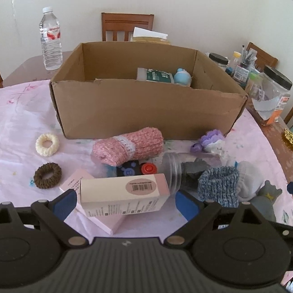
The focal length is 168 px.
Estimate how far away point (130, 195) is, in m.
0.140
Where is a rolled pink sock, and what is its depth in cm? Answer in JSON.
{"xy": [128, 145], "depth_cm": 19.7}
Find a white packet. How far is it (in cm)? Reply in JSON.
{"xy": [155, 74], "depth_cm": 34.9}
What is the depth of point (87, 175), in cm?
19.6
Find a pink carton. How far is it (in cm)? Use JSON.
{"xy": [121, 191], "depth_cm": 14.1}
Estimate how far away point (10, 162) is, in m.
0.230
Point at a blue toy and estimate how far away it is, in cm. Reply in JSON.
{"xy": [182, 76], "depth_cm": 36.2}
